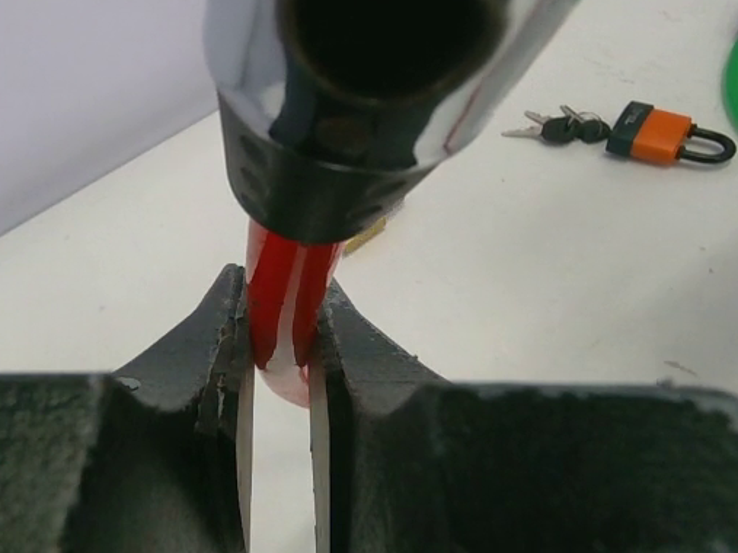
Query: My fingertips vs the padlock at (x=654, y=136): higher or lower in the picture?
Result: Lower.
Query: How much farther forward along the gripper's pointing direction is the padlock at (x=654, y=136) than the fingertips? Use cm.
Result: Around 21.1 centimetres.
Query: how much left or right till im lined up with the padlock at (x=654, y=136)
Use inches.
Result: Right by 10.0 inches.
